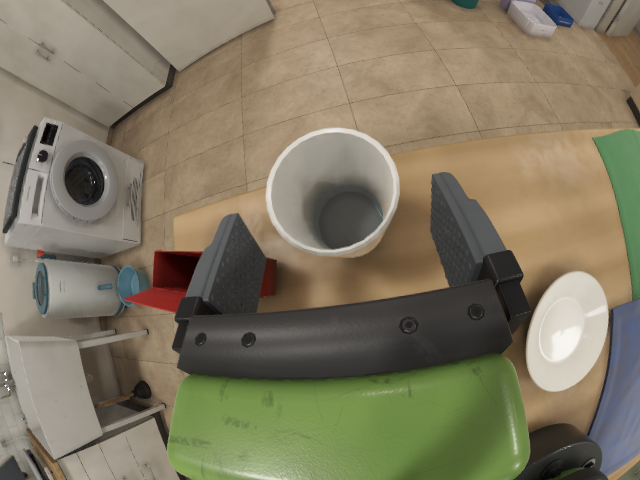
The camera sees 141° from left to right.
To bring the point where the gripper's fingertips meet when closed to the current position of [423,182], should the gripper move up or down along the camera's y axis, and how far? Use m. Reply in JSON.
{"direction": "up", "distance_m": 0.041}

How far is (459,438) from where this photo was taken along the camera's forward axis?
0.04 metres

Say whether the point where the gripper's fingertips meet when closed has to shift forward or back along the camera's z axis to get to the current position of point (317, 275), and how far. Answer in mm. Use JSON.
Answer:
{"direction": "forward", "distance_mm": 90}

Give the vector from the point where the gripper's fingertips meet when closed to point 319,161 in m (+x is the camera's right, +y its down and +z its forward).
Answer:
(-0.010, -0.041, 0.031)

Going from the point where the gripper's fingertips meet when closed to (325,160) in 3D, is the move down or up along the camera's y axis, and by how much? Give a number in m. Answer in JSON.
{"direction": "up", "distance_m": 0.042}

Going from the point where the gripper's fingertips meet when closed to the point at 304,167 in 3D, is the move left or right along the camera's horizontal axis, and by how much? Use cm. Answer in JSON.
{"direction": "left", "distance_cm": 1.9}

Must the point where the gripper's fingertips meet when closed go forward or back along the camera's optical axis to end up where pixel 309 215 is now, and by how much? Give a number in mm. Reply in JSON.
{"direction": "forward", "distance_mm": 66}

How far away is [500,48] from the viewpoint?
1042mm

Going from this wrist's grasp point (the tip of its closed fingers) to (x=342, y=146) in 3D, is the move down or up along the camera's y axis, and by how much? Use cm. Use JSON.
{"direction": "up", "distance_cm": 4.6}

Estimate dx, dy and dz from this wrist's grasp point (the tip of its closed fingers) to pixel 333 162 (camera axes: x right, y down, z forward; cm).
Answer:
(0.0, -4.2, 3.6)

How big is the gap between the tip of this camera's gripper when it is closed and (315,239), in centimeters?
5.8

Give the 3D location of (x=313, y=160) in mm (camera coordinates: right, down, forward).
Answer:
(-4, -50, 158)

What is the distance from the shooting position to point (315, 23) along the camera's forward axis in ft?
4.45

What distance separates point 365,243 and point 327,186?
0.296 feet

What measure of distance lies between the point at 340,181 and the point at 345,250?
9.0 cm

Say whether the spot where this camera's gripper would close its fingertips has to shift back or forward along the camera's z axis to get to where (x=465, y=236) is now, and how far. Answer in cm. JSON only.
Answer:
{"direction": "back", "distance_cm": 5.1}

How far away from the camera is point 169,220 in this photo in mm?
1362

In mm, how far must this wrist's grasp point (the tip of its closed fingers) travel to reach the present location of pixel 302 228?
46

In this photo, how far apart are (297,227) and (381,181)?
6.0cm

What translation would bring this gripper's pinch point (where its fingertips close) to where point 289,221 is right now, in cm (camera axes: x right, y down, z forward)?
(-2.7, -0.1, 2.1)
